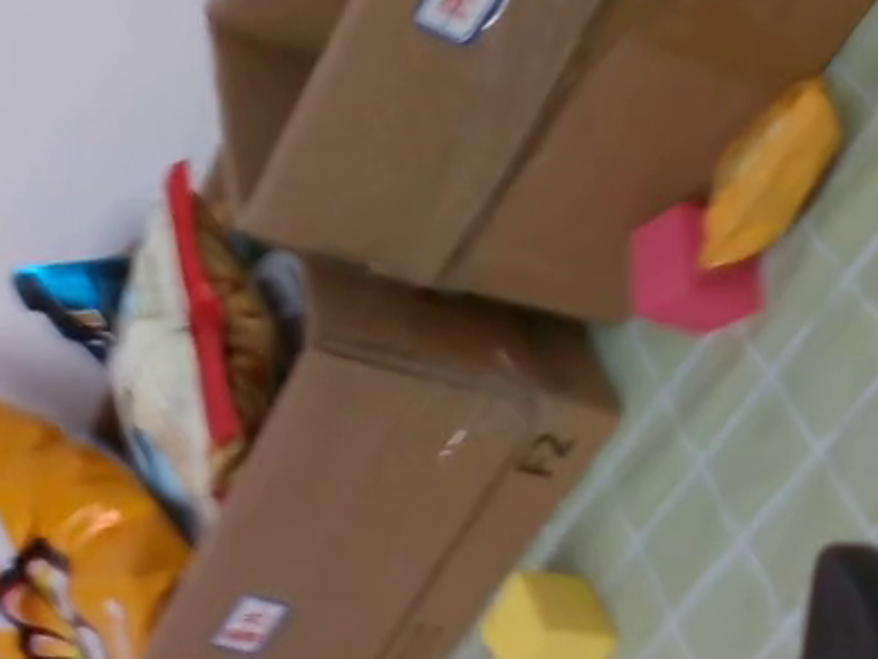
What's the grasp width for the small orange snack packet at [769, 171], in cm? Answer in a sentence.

Side to side, the width of the small orange snack packet at [769, 171] is about 3.4 cm.

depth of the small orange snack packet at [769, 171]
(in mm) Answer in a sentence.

The depth of the small orange snack packet at [769, 171] is 490 mm.

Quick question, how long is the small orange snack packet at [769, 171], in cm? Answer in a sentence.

The longest visible dimension of the small orange snack packet at [769, 171] is 7.6 cm.

